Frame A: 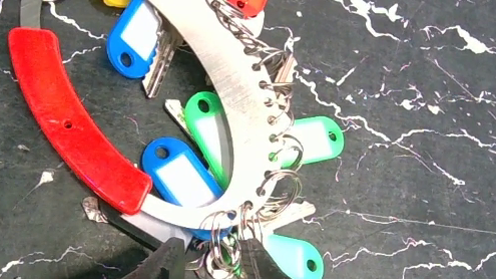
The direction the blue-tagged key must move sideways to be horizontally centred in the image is right.
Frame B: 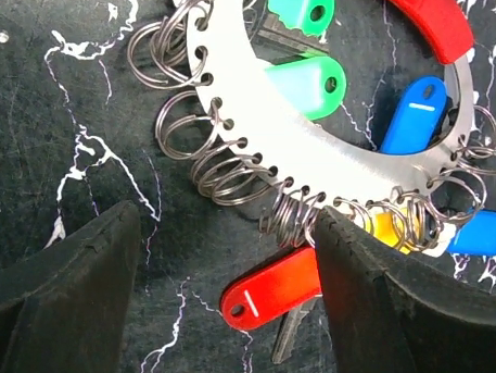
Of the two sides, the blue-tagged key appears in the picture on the right.
